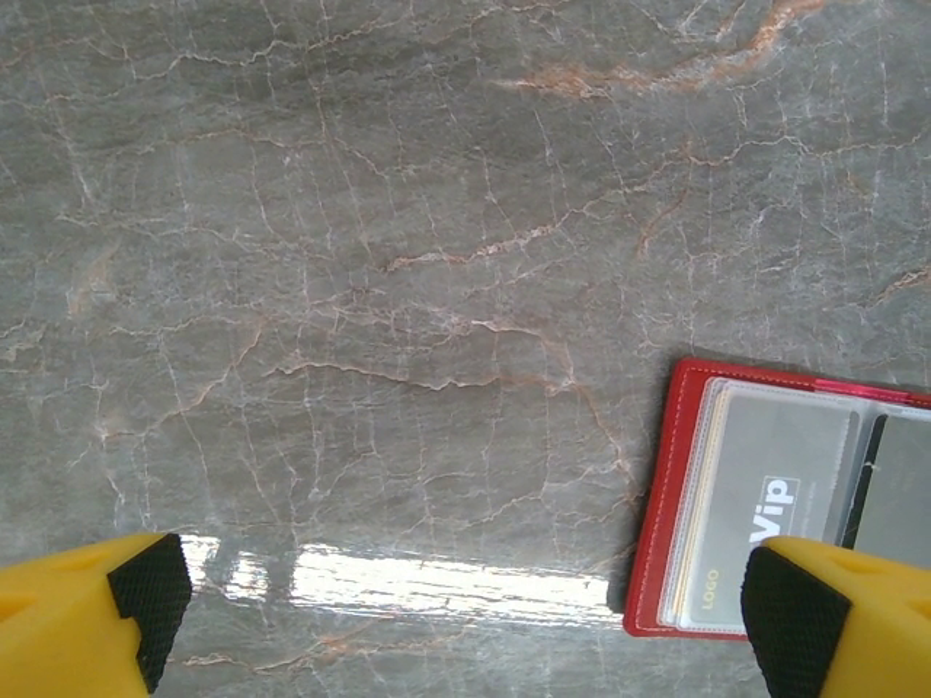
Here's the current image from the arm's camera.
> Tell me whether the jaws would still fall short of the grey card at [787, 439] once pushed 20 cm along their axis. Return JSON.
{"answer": false}
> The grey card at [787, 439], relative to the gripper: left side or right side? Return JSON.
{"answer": "right"}
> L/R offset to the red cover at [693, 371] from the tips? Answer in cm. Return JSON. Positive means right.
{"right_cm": 8.0}
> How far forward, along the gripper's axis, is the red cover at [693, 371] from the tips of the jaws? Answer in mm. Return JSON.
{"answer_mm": 111}
